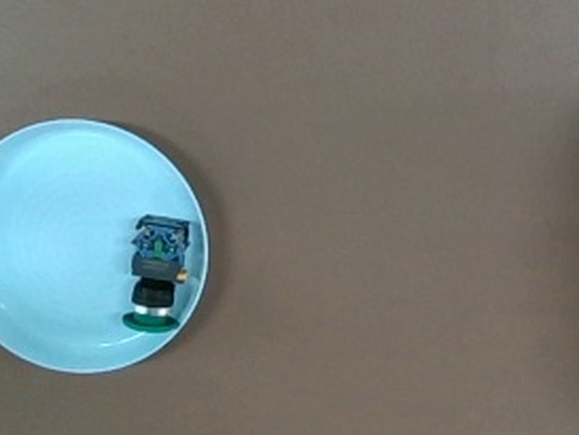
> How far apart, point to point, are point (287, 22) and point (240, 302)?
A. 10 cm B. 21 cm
B.
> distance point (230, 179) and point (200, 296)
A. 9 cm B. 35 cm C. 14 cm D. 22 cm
A.
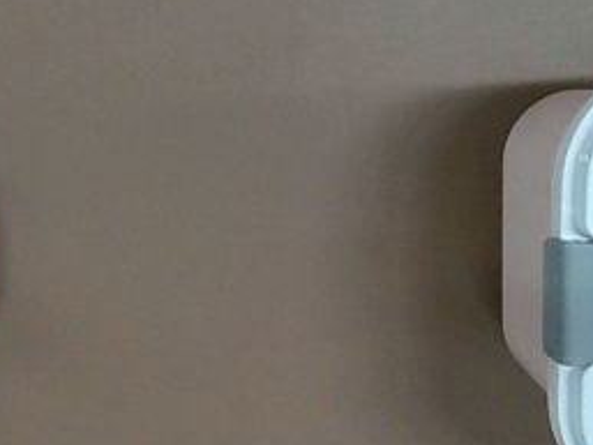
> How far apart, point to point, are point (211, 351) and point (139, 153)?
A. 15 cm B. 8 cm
A.
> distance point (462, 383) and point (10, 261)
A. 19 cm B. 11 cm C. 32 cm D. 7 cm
C.
